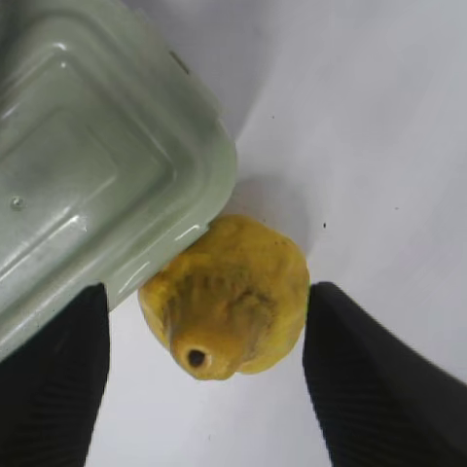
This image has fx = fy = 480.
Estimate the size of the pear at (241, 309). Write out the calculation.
Real size ≈ 6.5 cm
Opposite edges: (186, 249), (285, 356)
Size in the image = √((285 − 186)² + (356 − 249)²) = 146 px
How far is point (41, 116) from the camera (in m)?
0.17
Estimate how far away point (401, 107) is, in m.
0.24
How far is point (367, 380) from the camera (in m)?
0.08
